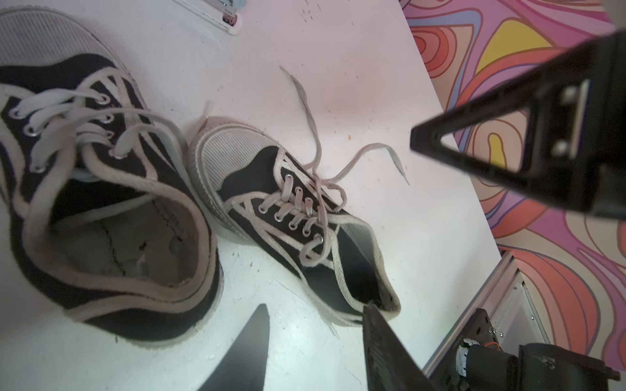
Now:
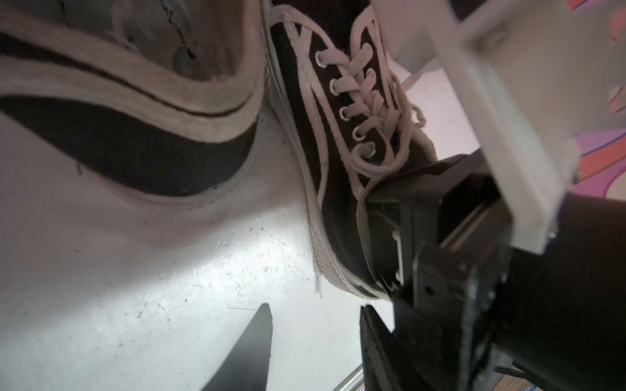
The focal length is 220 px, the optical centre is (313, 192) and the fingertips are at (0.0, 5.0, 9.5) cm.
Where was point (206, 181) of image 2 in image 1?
[187, 325]
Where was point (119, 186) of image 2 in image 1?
[137, 341]
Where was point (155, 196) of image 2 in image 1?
[158, 342]
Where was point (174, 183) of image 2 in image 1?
[168, 333]
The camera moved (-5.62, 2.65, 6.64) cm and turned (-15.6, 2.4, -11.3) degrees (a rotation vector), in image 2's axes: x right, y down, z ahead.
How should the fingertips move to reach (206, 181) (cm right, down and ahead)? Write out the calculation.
In image 1: (187, 325)
Lens distortion: small, but non-square pixels can throw off triangulation
Depth by eye ≈ 8.4 cm
Right of the camera = (x - centre x) · depth / focal length = (206 - 313) · 8.4 / 220 = -4.1 cm
Down from the camera = (y - centre y) · depth / focal length = (181 - 192) · 8.4 / 220 = -0.4 cm
Offset = (right, down, depth) - fingertips = (-4.1, -0.4, 8.4) - (0.0, 5.0, 9.5) = (-4.1, -5.4, -1.1) cm
If I closed now, would that point be between the fingertips? no
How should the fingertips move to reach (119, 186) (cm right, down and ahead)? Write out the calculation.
In image 1: (137, 341)
Lens distortion: small, but non-square pixels can throw off triangulation
Depth by eye ≈ 7.7 cm
Right of the camera = (x - centre x) · depth / focal length = (119 - 313) · 7.7 / 220 = -6.8 cm
Down from the camera = (y - centre y) · depth / focal length = (186 - 192) · 7.7 / 220 = -0.2 cm
Offset = (right, down, depth) - fingertips = (-6.8, -0.2, 7.7) - (0.0, 5.0, 9.5) = (-6.8, -5.2, -1.8) cm
If I closed now, would that point be between the fingertips? no
